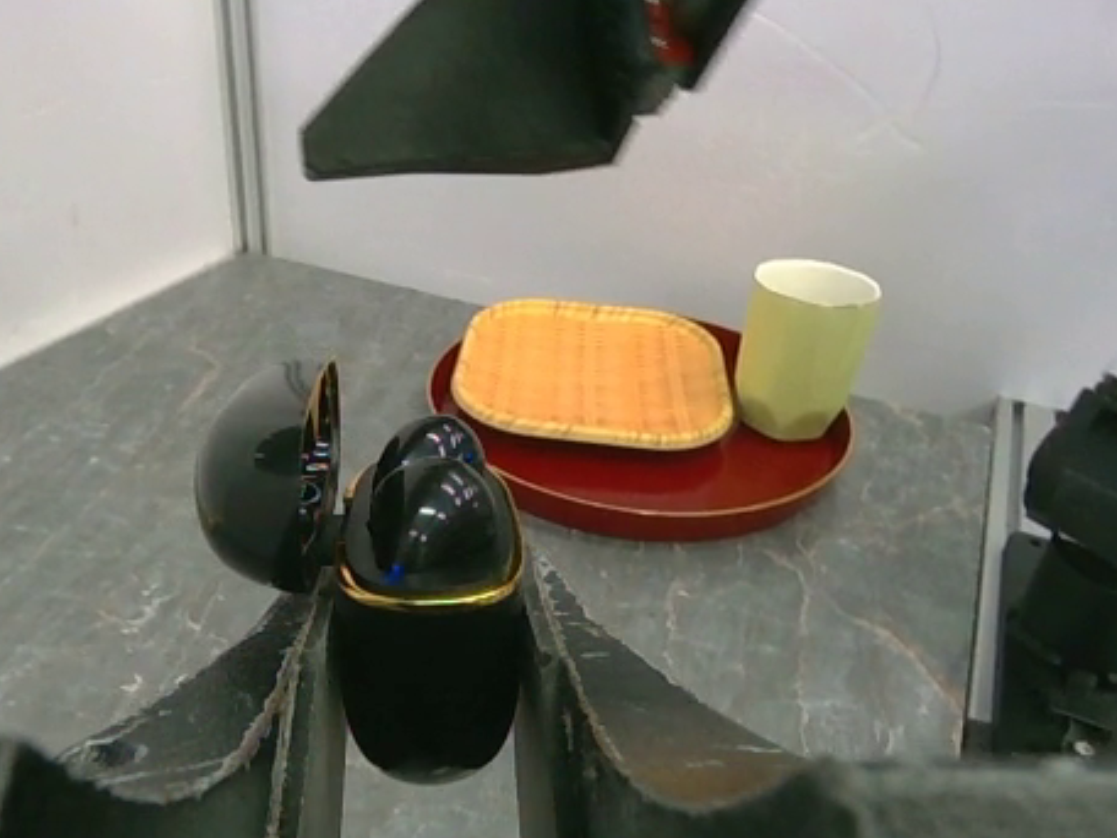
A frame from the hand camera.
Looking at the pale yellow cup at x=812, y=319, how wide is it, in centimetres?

Approximately 7.8 cm

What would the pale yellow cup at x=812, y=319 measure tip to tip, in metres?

Approximately 0.126 m

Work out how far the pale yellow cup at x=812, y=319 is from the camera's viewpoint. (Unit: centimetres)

Approximately 62.0 cm

